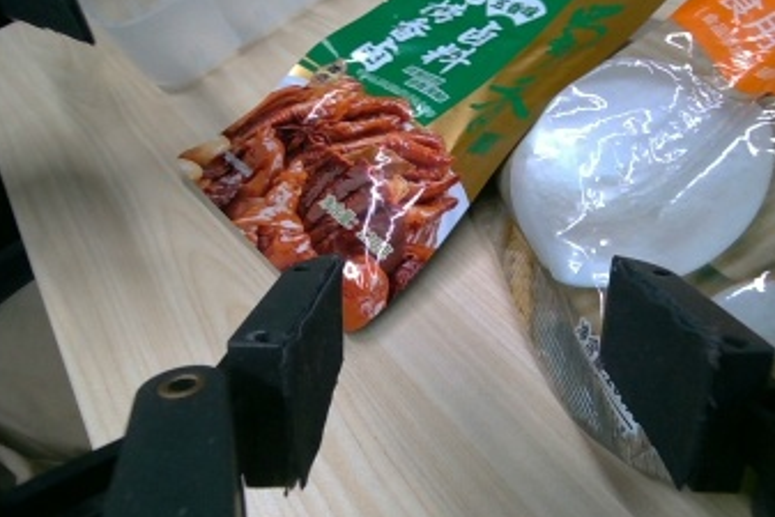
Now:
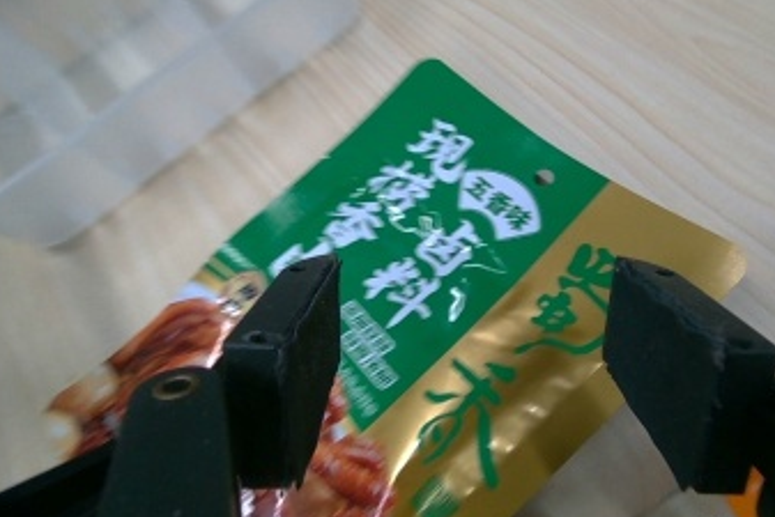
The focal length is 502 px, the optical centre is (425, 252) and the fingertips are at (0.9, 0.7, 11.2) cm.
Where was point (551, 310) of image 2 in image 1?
[559, 43]
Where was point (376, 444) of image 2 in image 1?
[435, 134]
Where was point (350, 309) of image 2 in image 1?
[411, 70]
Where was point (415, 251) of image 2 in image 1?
[456, 39]
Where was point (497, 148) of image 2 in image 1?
out of view
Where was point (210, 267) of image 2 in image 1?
[305, 62]
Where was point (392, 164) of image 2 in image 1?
[435, 1]
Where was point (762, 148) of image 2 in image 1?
out of view
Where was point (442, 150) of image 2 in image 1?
out of view
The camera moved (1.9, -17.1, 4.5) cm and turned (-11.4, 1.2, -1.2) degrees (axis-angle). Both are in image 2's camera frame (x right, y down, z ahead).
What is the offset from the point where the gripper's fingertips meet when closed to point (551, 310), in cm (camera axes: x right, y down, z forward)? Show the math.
Match in image 1: (559, 43)
Lens distortion: small
With the camera's turn undone = (559, 43) rotated by (11.4, -1.2, 1.2) degrees = (568, -82)
Parallax in y = -82 − 310 = -392 px
Pixels from centre = -82 − 252 = -334 px
Depth = (focal length × move down − pixels from centre × move ahead) / parallax = (502 × (-17.1) − (-334) × 4.5) / (-392) = (-8584.2 − (-1503)) / (-392) = -7081.2 / (-392) = 18.1 cm
Right of the camera = (x − centre x) × depth / focal length = (551 − 425) × 18.1 / 502 = 4.5 cm
Down from the camera = (y − centre y) × depth / focal length = (310 − 252) × 18.1 / 502 = 2.1 cm
Offset = (right, down, depth) − fingertips = (4.5, 2.1, 18.1) − (0.9, 0.7, 11.2) = (3.6, 1.4, 6.9) cm
Between the fingers? no
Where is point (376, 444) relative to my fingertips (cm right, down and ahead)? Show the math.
Match in image 1: (435, 134)
Lens distortion: small
With the camera's turn undone = (435, 134) rotated by (11.4, -1.2, 1.2) degrees = (429, 22)
Parallax in y = 22 − 444 = -422 px
Pixels from centre = 22 − 252 = -230 px
Depth = (focal length × move down − pixels from centre × move ahead) / parallax = (502 × (-17.1) − (-230) × 4.5) / (-422) = (-8584.2 − (-1035)) / (-422) = -7549.2 / (-422) = 17.9 cm
Right of the camera = (x − centre x) × depth / focal length = (376 − 425) × 17.9 / 502 = -1.7 cm
Down from the camera = (y − centre y) × depth / focal length = (444 − 252) × 17.9 / 502 = 6.8 cm
Offset = (right, down, depth) − fingertips = (-1.7, 6.8, 17.9) − (0.9, 0.7, 11.2) = (-2.6, 6.1, 6.7) cm
Between the fingers? no
